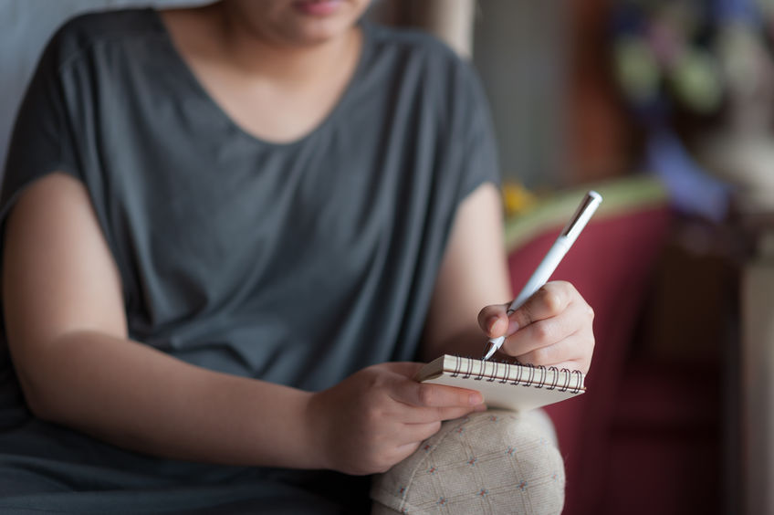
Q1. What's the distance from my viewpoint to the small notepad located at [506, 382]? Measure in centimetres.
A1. Estimated at 79.7 centimetres.

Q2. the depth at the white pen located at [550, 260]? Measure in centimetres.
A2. Its depth is about 83.1 centimetres.

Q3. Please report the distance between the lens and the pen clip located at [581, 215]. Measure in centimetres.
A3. Around 80.4 centimetres.

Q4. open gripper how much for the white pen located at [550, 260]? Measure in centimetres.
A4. It's about 1.0 centimetres across.

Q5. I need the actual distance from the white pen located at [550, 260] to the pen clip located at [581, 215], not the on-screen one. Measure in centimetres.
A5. Around 4.4 centimetres, point to point.

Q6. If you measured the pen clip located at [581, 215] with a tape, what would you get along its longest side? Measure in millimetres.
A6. It's 37 millimetres long.

